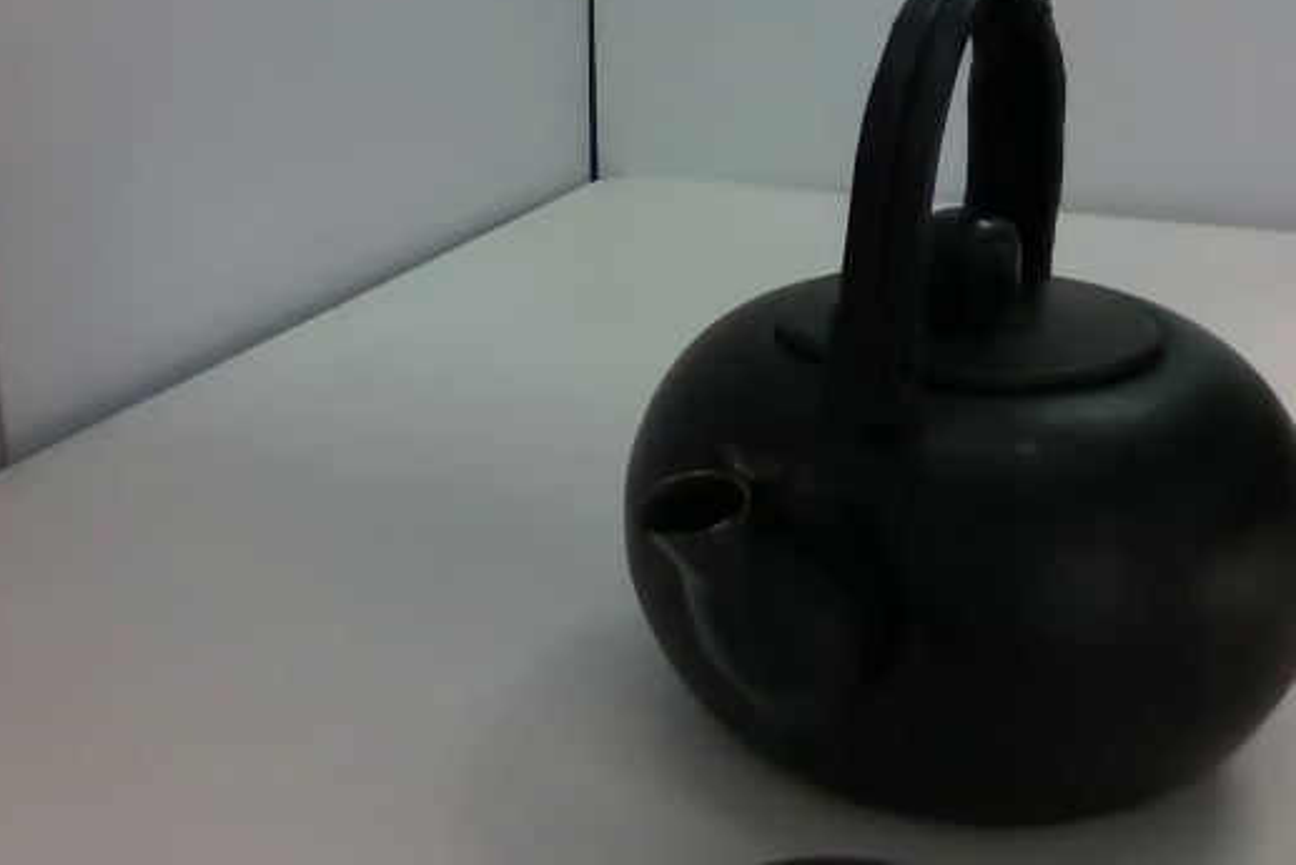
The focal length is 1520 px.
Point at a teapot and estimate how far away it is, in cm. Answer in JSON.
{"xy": [996, 592], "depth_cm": 26.3}
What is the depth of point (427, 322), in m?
0.61
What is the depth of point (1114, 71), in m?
0.69
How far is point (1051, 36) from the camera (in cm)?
32.1
